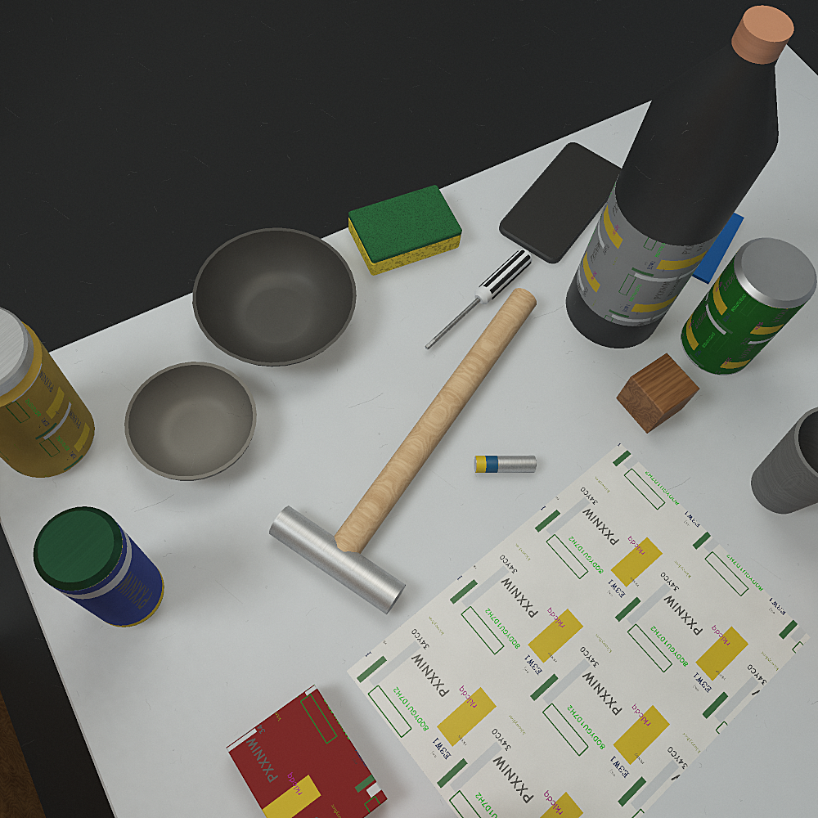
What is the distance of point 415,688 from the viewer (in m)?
0.602

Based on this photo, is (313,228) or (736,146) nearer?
(736,146)

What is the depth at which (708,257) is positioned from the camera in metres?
0.783

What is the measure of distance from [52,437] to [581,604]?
1.381ft

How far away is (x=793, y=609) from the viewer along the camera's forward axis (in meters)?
0.647

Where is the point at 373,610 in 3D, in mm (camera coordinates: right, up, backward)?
(-27, -155, -624)

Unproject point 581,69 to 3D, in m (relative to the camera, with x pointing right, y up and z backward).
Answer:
(0.376, 0.741, -1.776)

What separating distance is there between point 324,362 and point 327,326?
0.105 feet

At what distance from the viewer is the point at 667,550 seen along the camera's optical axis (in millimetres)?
660

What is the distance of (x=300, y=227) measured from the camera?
155.0 cm

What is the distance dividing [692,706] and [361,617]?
258 millimetres

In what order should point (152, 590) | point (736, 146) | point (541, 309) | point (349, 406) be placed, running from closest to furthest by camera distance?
point (736, 146), point (152, 590), point (349, 406), point (541, 309)

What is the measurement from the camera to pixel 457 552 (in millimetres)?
648

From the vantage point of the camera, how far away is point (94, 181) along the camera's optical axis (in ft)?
5.132

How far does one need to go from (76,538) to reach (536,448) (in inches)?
14.54

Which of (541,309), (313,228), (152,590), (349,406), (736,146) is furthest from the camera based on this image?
(313,228)

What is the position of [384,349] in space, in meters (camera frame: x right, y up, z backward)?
(-0.021, 0.053, -0.721)

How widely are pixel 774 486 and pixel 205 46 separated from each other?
1.548m

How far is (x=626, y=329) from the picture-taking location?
0.706 metres

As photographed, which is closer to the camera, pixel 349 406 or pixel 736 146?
pixel 736 146

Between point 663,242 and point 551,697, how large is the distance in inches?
13.66

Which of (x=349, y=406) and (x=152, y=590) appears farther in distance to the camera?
(x=349, y=406)

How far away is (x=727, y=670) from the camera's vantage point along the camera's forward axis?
623mm
